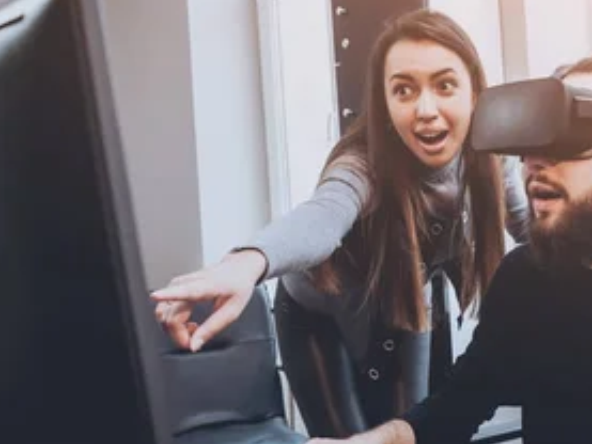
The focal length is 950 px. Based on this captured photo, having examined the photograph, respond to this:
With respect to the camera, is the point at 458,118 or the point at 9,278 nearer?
the point at 9,278

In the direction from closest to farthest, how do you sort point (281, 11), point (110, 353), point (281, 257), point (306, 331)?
point (110, 353) < point (281, 257) < point (306, 331) < point (281, 11)

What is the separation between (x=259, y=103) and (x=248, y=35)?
268 millimetres

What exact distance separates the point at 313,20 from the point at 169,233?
38.4 inches

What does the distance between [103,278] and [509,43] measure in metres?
1.86

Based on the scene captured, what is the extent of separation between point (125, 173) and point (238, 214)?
303 cm

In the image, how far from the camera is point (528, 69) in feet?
7.23

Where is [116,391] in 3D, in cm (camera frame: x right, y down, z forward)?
(-10, 10, 58)

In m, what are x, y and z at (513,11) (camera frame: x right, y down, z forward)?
(0.52, -0.51, 2.25)

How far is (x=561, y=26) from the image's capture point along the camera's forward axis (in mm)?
2233

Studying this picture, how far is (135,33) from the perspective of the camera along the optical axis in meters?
3.88

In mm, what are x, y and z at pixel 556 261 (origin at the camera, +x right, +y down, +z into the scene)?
(413, 63, 1470)

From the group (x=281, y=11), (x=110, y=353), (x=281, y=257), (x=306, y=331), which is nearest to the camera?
(x=110, y=353)

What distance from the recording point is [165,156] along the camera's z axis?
12.1 feet

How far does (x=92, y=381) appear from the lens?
1.97 feet

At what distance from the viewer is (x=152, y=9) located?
3.78m

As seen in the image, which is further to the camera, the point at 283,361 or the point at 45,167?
the point at 283,361

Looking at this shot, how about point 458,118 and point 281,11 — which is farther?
point 281,11

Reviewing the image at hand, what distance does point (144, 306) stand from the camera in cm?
56

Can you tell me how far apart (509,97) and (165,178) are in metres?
2.37

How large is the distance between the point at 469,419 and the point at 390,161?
0.63m

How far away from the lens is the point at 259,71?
368cm

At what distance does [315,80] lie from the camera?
3.36 metres
